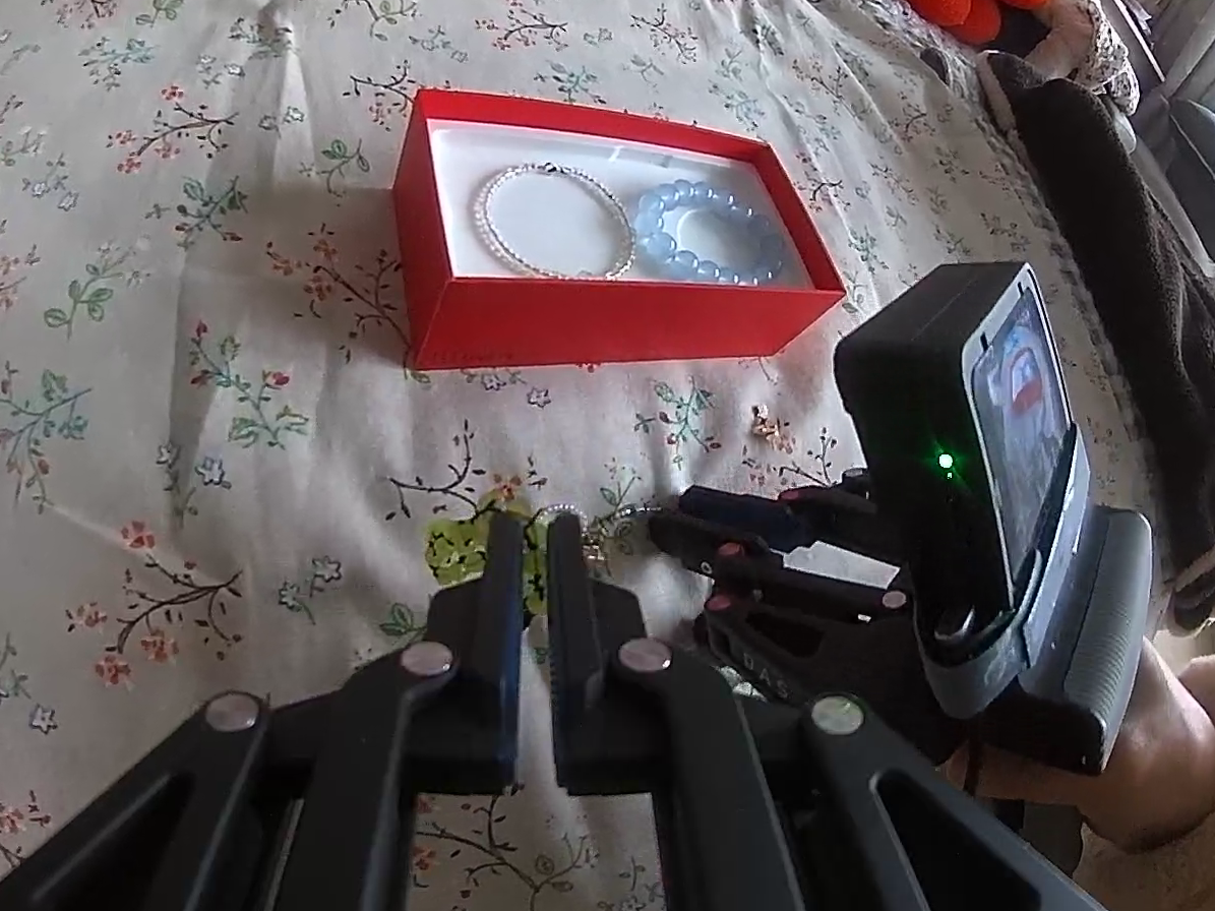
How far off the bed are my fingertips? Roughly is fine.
The tips are 7 centimetres up.

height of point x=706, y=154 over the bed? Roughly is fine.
It's 3 centimetres up.

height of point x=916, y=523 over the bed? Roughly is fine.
It's 12 centimetres up.

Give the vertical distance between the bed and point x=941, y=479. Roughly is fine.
Its height is 12 centimetres.

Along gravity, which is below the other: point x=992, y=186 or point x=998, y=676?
Point x=992, y=186 is lower.

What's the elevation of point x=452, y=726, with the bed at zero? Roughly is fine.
Its height is 12 centimetres.

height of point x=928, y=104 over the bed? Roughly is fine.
Its height is 3 centimetres.

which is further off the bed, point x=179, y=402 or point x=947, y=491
It's point x=947, y=491.

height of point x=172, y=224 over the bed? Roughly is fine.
It's 0 centimetres up.

